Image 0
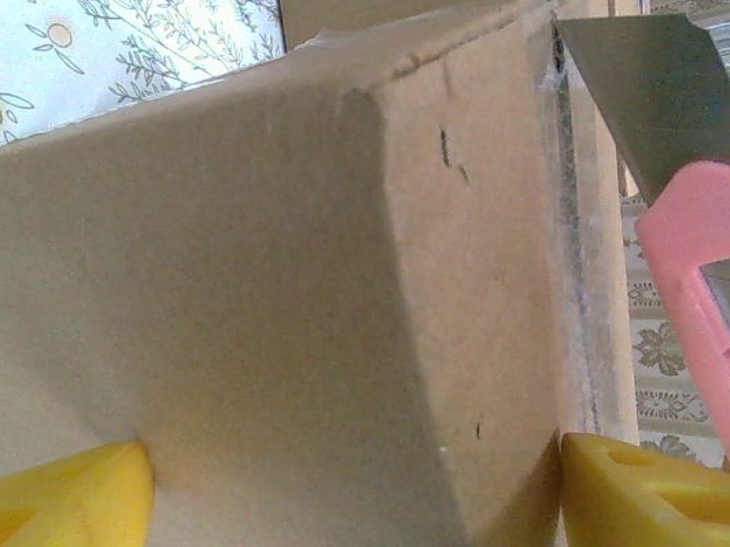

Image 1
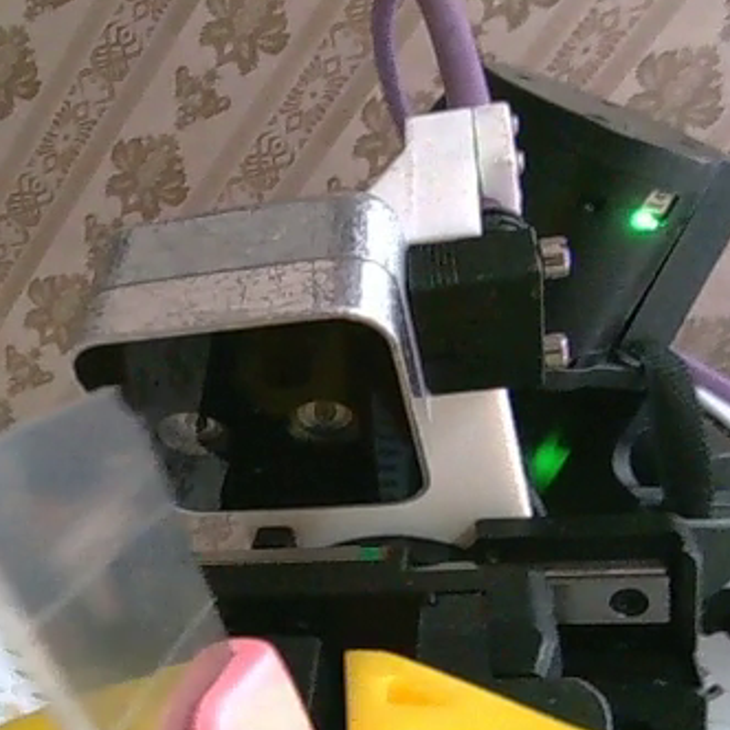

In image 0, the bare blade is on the right.
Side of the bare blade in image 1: left.
